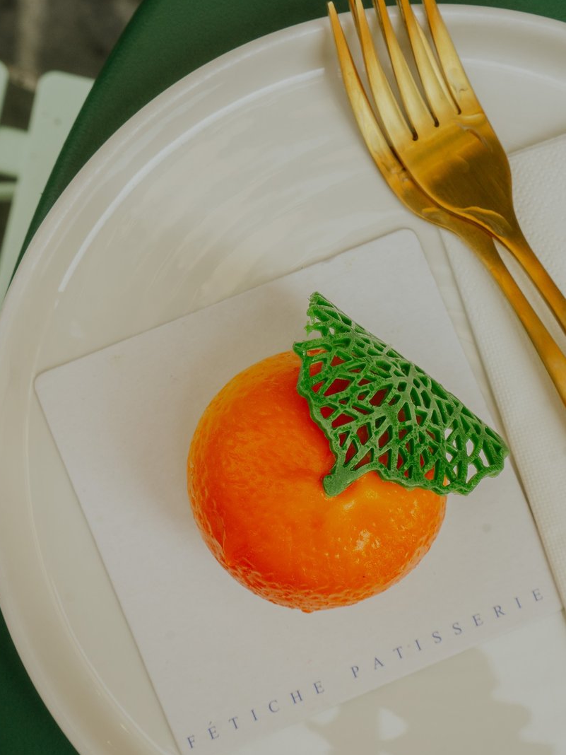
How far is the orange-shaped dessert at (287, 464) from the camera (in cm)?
30.5
